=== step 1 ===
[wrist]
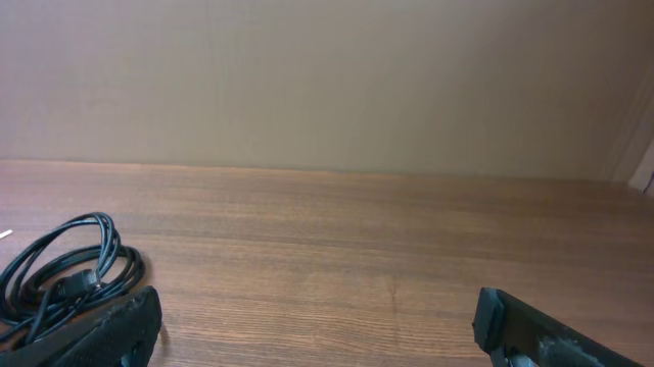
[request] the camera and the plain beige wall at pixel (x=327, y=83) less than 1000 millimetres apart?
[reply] Yep.
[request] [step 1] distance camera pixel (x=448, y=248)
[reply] It's roughly 425 millimetres from the lens.
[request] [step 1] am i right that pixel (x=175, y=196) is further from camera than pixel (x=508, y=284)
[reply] Yep.
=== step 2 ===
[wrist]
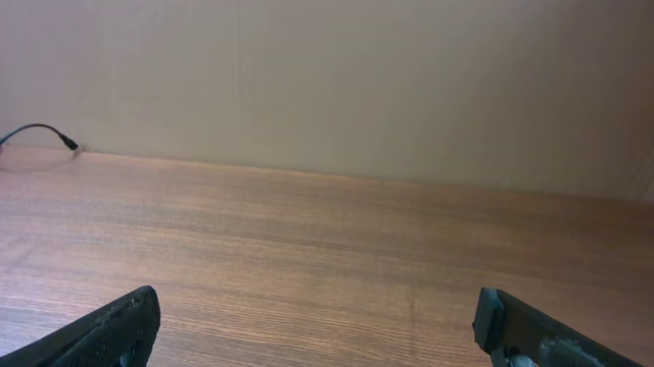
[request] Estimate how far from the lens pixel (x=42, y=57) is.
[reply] About 608 millimetres.
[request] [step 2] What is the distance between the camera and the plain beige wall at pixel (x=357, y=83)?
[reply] Roughly 565 millimetres.
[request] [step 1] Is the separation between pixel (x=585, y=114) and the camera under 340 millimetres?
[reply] Nope.
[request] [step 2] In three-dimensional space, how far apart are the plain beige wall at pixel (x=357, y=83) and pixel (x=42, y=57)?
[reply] Around 583 millimetres.
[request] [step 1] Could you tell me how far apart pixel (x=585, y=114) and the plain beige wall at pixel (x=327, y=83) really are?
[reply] 453 millimetres or so.
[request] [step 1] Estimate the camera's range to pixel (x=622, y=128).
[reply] Pixel (x=622, y=128) sits about 582 millimetres away.
